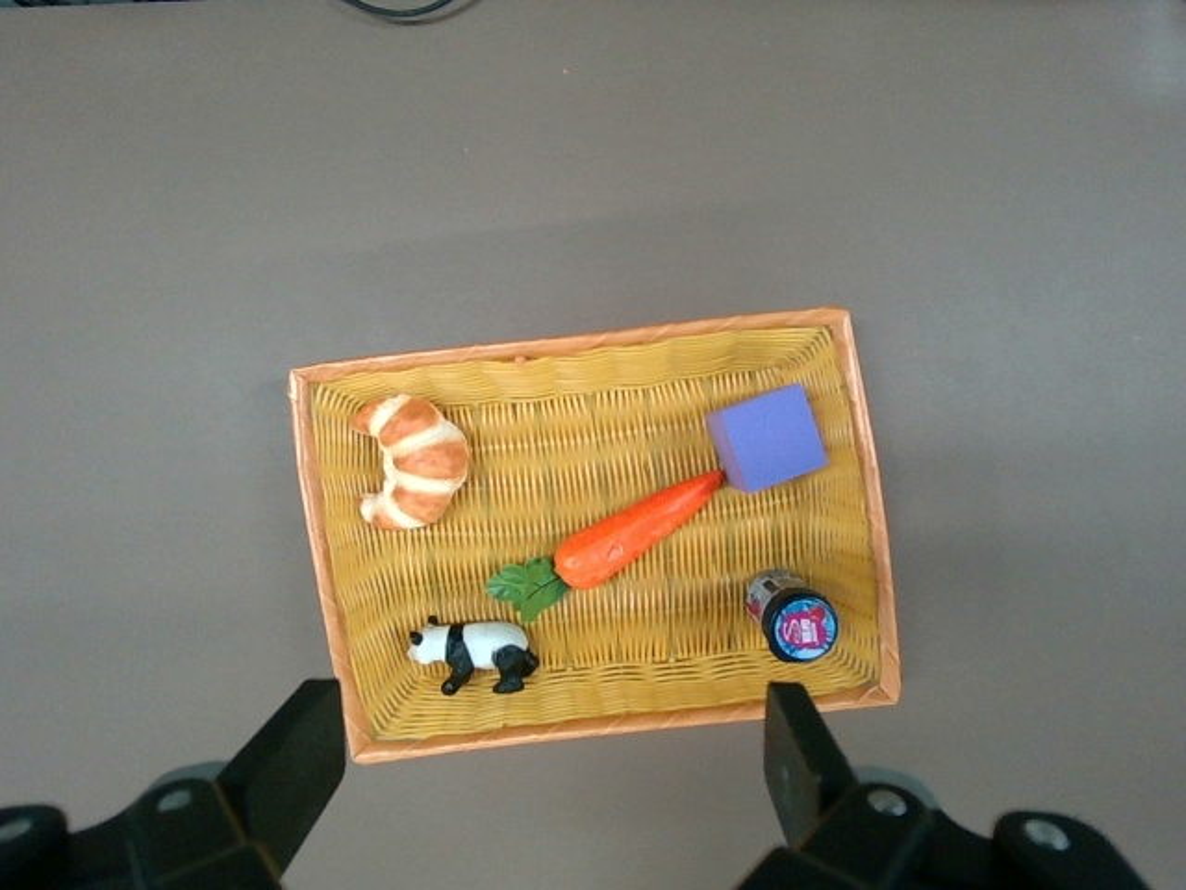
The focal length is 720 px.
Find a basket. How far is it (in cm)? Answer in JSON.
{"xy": [579, 425], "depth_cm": 56.0}
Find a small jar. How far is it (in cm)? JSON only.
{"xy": [797, 620], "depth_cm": 47.8}
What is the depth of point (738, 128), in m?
0.556
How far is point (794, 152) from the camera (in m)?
0.557
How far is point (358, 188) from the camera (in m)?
0.557
